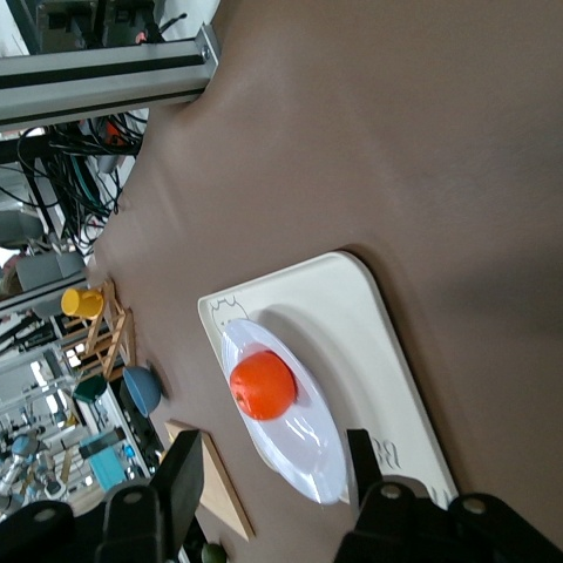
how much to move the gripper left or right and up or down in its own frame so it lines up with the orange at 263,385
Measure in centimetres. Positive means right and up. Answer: -2.8, -8.4
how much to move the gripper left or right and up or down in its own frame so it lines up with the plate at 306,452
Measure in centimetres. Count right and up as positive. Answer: 1.9, -19.2
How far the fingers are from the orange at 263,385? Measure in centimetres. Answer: 32.0
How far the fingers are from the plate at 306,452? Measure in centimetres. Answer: 41.9
